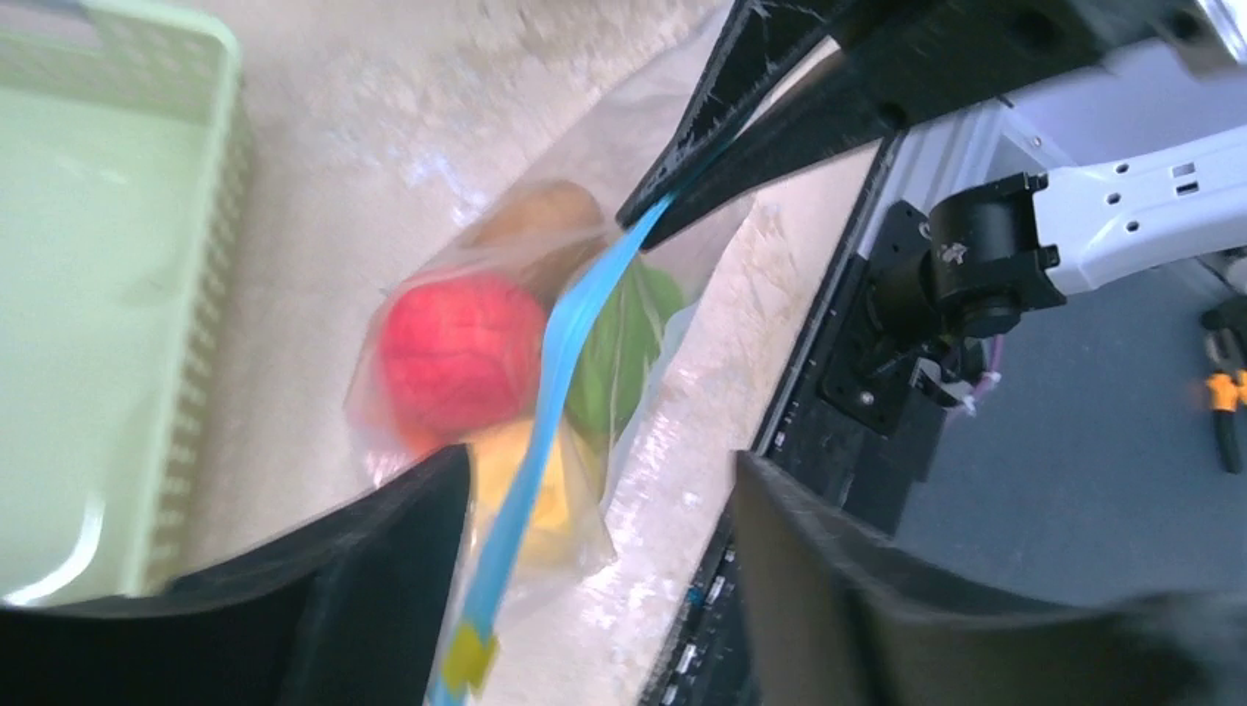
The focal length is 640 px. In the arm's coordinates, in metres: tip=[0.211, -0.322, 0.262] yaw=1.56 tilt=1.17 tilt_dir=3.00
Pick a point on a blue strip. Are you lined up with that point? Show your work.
Blue strip: at (578, 309)
Spot straight below the gripper: (487, 520)
Gap right in the picture: about -0.005 m (measured parallel to the ground, though from here the point appears right of the landing spot)
Gap up in the picture: about 0.039 m
Picture right, in the arm's axes = (cos(yaw), sin(yaw)) = (cos(1.56), sin(1.56)) = (0.011, 1.000)
Picture up, in the arm's axes = (-sin(yaw), cos(yaw)) = (-1.000, 0.011)
Move = gap right * picture right + gap up * picture up = -0.005 * (0.011, 1.000) + 0.039 * (-1.000, 0.011) = (-0.039, -0.005) m
Target = tip + move = (0.211, -0.322) + (-0.039, -0.005) = (0.172, -0.327) m
Length of the move = sqrt((-0.039)^2 + (-0.005)^2) = 0.039 m
Lined up (within 0.02 m)? 0.039 >= 0.02, so no
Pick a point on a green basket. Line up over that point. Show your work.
Green basket: at (122, 121)
Spot straight below the gripper: (487, 520)
Gap right in the picture: about -0.220 m
Gap up in the picture: about 0.211 m
Picture right, in the arm's axes = (cos(yaw), sin(yaw)) = (cos(1.56), sin(1.56)) = (0.011, 1.000)
Picture up, in the arm's axes = (-sin(yaw), cos(yaw)) = (-1.000, 0.011)
Move = gap right * picture right + gap up * picture up = -0.220 * (0.011, 1.000) + 0.211 * (-1.000, 0.011) = (-0.213, -0.218) m
Target = tip + move = (0.211, -0.322) + (-0.213, -0.218) = (-0.002, -0.540) m
Length of the move = sqrt((-0.213)^2 + (-0.218)^2) = 0.305 m
Lined up to begin with (within 0.02 m)? 0.305 >= 0.02, so no
